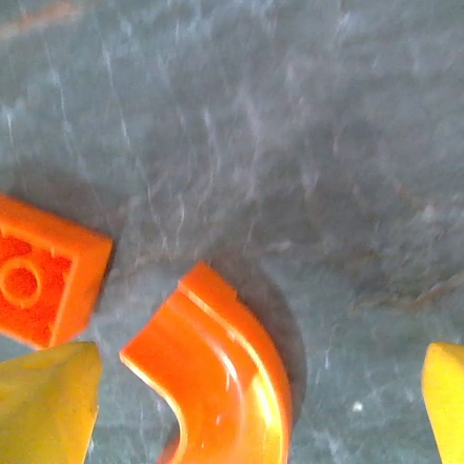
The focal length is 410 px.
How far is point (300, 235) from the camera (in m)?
0.12
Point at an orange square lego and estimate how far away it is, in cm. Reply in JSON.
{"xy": [15, 267], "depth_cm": 11.8}
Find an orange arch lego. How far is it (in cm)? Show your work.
Location: (220, 379)
Edge pixels: (164, 397), (276, 349)
Apparent size = √((276 − 164)² + (397 − 349)²) = 122 px
Actual size ≈ 3.5 cm
Depth = focal length × actual size / apparent size = 410 × 3.5 / 122 = 11.8 cm
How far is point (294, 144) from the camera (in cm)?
12.1
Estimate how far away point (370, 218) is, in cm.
12.0
